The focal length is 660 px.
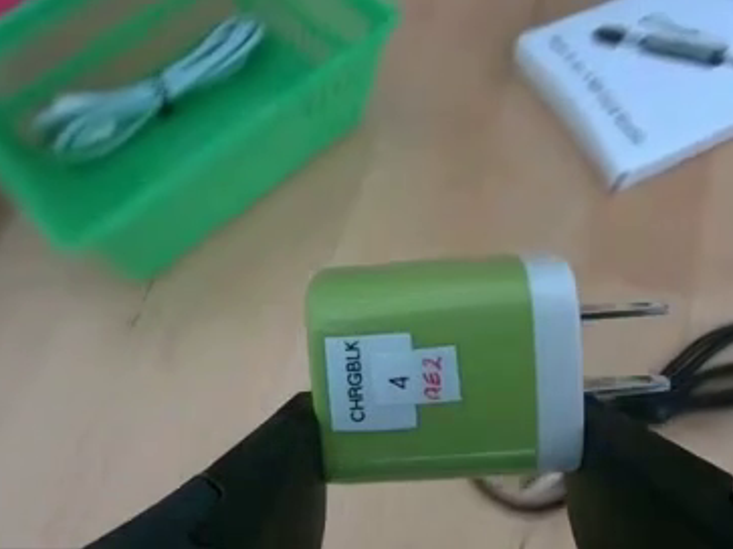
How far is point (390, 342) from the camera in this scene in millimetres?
91

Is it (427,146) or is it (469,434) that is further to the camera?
(427,146)

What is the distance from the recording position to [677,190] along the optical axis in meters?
0.280

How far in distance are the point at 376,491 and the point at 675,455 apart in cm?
15.8

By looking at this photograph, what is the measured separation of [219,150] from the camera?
228mm

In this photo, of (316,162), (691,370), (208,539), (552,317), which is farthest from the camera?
(316,162)

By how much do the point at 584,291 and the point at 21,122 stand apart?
0.805ft

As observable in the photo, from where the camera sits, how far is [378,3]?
0.838 feet

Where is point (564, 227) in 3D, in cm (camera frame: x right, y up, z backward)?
(8.2, 1.9, -27.3)

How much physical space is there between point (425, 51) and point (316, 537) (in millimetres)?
275

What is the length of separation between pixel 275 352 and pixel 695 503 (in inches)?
7.72

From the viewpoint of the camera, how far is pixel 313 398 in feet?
0.308

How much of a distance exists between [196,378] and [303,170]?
102mm

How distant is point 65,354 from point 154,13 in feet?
0.511

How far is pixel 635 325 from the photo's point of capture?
0.251m

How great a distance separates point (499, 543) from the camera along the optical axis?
0.703 feet

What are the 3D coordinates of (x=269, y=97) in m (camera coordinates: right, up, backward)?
(-0.045, 0.082, -0.308)

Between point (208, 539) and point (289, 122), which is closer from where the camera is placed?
point (208, 539)

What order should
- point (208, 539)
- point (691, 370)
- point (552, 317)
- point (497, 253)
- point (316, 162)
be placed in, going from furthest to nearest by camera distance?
point (316, 162) → point (497, 253) → point (691, 370) → point (552, 317) → point (208, 539)

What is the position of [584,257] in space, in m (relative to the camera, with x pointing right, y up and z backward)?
(0.088, 0.007, -0.266)

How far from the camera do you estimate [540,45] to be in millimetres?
301

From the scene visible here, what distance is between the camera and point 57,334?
0.839ft

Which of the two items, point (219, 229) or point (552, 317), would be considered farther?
point (219, 229)
